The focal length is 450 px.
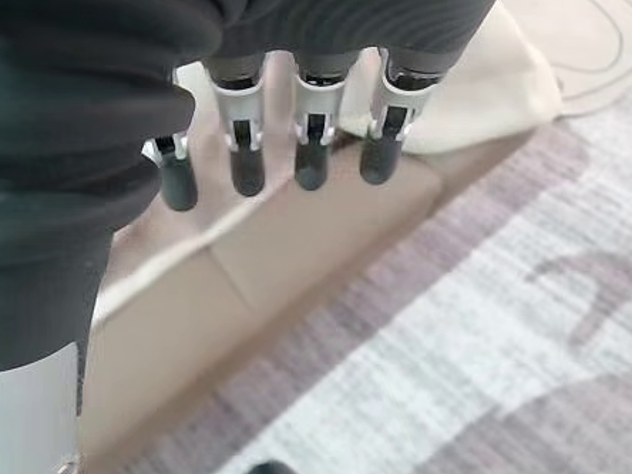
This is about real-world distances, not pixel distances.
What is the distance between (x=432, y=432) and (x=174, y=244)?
340mm

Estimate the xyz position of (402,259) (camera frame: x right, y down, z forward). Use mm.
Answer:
(107, 30, 582)

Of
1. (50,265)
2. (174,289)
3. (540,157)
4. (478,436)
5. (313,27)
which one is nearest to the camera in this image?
(50,265)

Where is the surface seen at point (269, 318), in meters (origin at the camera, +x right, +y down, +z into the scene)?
(-0.037, 0.064, 0.349)

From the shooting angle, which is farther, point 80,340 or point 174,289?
point 174,289

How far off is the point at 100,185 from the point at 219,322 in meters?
0.29

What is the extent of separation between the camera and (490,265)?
0.58 m

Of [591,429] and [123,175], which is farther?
[591,429]

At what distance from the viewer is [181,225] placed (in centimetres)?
34.4

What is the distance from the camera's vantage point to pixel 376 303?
0.55 m

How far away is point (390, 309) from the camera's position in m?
0.55

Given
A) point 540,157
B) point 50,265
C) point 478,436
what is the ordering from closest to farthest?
point 50,265 < point 478,436 < point 540,157

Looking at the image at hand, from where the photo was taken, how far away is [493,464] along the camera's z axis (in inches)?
18.38

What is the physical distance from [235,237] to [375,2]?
27.9 centimetres

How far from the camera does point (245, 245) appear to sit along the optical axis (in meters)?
0.36

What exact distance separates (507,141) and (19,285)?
0.48 meters

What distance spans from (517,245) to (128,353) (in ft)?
1.58

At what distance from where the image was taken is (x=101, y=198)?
0.200 ft

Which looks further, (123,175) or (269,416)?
(269,416)

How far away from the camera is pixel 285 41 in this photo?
0.11 metres

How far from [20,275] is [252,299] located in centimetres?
29.4

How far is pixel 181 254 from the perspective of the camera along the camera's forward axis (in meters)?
0.34

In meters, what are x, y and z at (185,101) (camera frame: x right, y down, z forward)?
(-0.021, -0.022, 0.072)
